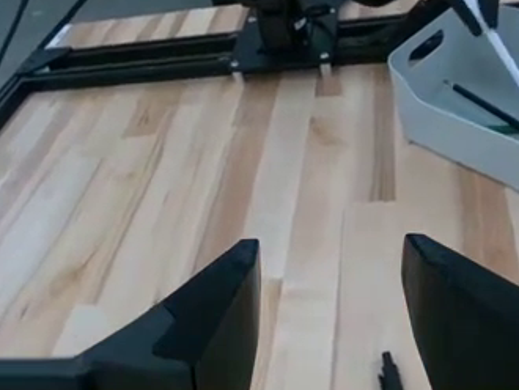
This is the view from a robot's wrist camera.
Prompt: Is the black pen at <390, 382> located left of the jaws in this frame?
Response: no

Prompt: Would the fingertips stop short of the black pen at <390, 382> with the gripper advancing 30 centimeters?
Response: no

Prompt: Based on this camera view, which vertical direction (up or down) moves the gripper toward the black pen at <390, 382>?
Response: down

